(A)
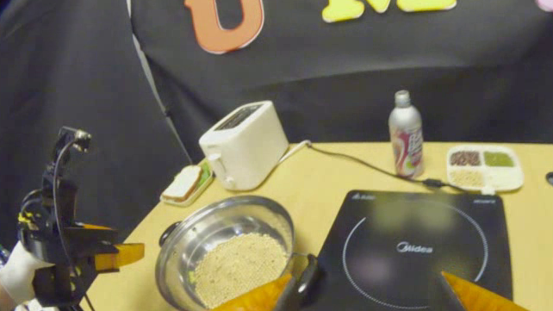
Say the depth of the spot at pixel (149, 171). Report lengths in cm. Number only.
100.3
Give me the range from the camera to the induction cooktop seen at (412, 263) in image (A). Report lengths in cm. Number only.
30.8
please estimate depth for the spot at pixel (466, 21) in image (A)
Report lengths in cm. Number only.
48.8
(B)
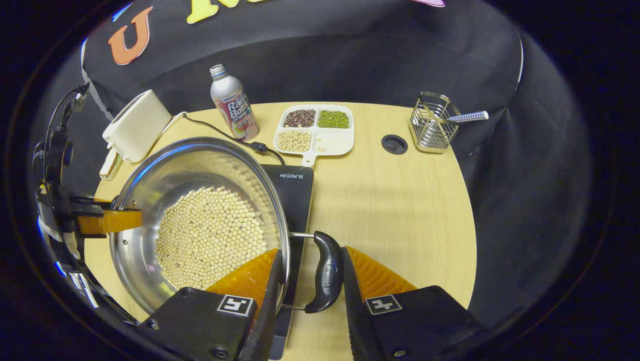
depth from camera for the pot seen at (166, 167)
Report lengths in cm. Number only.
18.7
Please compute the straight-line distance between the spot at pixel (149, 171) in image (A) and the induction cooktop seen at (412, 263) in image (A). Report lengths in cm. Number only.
97.3
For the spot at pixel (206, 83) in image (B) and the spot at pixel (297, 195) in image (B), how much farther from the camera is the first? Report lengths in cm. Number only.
19.7
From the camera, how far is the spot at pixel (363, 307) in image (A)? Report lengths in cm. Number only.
28.3
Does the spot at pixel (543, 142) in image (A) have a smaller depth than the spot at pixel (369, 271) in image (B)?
No.
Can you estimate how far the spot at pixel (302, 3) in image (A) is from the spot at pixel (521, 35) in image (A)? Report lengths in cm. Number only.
58.7
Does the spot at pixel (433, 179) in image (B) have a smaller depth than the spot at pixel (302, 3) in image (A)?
Yes.
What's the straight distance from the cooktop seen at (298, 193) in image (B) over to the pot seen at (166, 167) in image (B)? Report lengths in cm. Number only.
18.7
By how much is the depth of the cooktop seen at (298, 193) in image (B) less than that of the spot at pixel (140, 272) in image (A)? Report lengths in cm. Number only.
31.5
